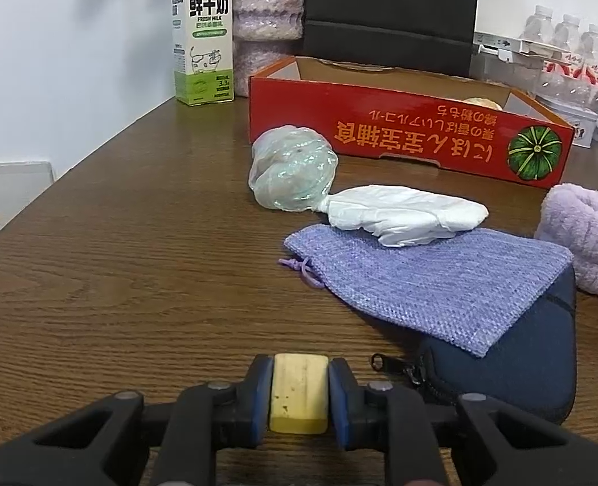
Q1. How far away does the surface at (334, 4) sit from the point where this was shot? Roughly is fine.
A1. Approximately 22in

Q2. From where the camera stands, is the surface at (152, 399) or the surface at (139, 235) closer?
A2. The surface at (152, 399)

Q3. please estimate depth for the surface at (406, 110)
Roughly is fine.
A3. Approximately 15in

Q4. What distance is the surface at (64, 334) from the camera at? Roughly is fine.
A4. Approximately 7in

Q5. What's the camera's distance to the surface at (256, 294)? Roughly is fine.
A5. Approximately 9in

Q6. Estimate how far the surface at (152, 399) lies from the surface at (256, 294) in the physical scene. Roughly is fine.
A6. Approximately 3in

